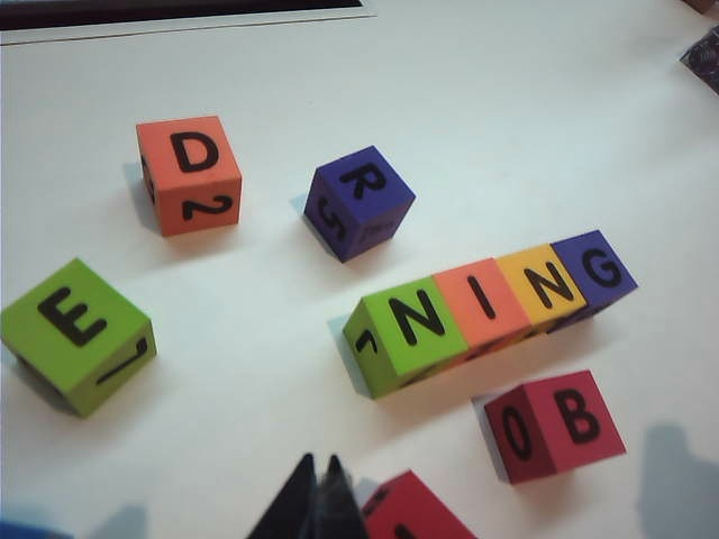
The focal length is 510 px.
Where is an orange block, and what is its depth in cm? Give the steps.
Location: (191, 171)
Edge pixels: (182, 120), (201, 228)
Apparent span = sqrt((201 - 182)**2 + (228 - 120)**2) = 110 px
True span ~ 6.9 cm
Distance = focal length * true span / apparent span = 510 * 6.9 / 110 = 32.0 cm
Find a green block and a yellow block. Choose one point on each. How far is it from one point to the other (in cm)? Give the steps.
Green block: at (73, 330), depth ~ 24.4 cm
Yellow block: at (543, 285), depth ~ 33.9 cm
Offset across the image ~ 25.7 cm
Depth offset = 33.9 - 24.4 = 9.5 cm
Distance = sqrt(offset across the image**2 + depth offset**2) = sqrt(25.7**2 + 9.5**2) = 27.4 cm
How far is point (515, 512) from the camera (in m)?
0.311
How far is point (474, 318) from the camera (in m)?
0.310
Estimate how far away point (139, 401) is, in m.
0.284
